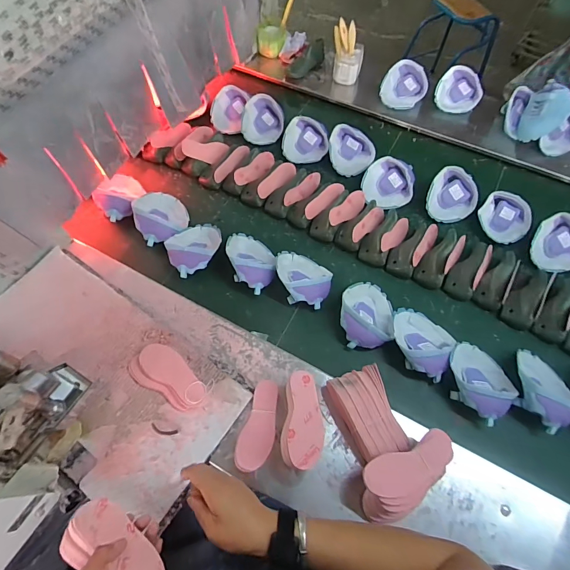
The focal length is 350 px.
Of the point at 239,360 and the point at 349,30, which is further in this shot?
the point at 349,30

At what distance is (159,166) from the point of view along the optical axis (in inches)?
39.71

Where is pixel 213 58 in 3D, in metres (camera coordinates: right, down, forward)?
(-0.209, -0.666, 1.023)

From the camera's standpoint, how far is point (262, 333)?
76.3cm

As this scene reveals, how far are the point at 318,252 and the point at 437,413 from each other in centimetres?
44.4

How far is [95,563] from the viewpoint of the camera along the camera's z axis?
1.309ft

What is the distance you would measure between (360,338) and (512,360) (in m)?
0.309

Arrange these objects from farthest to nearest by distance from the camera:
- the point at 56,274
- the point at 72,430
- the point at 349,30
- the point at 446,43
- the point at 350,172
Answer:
the point at 446,43
the point at 349,30
the point at 350,172
the point at 56,274
the point at 72,430

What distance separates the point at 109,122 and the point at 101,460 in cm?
70.8

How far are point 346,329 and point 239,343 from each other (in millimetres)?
226

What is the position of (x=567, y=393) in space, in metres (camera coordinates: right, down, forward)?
(0.554, 0.213, 0.681)

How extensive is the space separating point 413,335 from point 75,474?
2.257 ft

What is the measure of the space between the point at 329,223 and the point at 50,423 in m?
0.673

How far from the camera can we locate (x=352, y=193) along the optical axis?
2.976 feet

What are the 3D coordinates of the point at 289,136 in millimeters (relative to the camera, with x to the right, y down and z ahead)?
(13, -428, 1006)

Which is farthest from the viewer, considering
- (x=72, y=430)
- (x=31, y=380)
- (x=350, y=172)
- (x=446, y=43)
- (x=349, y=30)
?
(x=446, y=43)

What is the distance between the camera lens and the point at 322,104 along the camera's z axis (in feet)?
3.816

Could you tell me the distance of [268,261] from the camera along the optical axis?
2.736 feet

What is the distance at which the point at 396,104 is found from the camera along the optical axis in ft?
3.632

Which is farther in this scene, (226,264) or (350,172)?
(350,172)

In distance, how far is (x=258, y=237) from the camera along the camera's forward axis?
0.893 metres

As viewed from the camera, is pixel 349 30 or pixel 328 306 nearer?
pixel 328 306

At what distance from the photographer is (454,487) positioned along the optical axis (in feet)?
1.985
